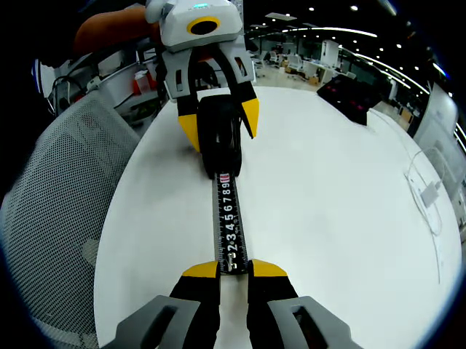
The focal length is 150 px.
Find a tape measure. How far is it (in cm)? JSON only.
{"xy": [230, 239], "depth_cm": 12.8}
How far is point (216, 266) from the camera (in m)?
0.093
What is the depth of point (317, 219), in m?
0.148
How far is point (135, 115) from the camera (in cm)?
122.1
